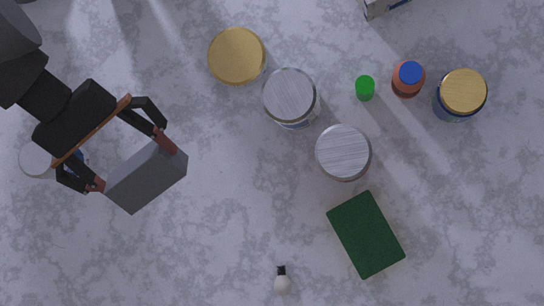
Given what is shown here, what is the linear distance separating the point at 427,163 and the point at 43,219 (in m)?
0.572

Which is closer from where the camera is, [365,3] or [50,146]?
[50,146]

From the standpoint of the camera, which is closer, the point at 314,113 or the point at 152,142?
the point at 152,142

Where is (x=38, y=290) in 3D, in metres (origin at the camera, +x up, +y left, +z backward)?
(-0.205, 0.348, -1.101)

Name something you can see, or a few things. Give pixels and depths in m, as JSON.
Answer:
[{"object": "bulb", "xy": [282, 282], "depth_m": 1.033}, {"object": "sponge", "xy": [365, 234], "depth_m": 1.019}, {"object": "cylinder", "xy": [364, 88], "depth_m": 0.983}, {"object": "bottle", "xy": [408, 79], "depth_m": 0.950}]

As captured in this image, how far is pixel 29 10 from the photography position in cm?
113.0

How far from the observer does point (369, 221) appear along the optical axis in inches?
40.14

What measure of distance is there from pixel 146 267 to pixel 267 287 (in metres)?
0.181

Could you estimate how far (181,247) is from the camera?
107.8cm

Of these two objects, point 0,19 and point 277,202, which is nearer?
point 0,19

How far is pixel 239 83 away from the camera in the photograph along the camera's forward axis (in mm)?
1048

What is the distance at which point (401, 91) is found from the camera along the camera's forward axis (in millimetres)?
994

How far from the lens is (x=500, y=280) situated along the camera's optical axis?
1020 millimetres

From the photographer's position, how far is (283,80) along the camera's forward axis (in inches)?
37.90

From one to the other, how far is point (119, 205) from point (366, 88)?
35.6cm

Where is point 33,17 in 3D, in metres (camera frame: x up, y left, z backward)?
(0.207, 0.364, -1.128)

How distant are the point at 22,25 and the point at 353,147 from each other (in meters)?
0.425

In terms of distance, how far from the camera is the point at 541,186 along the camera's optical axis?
1.021 metres
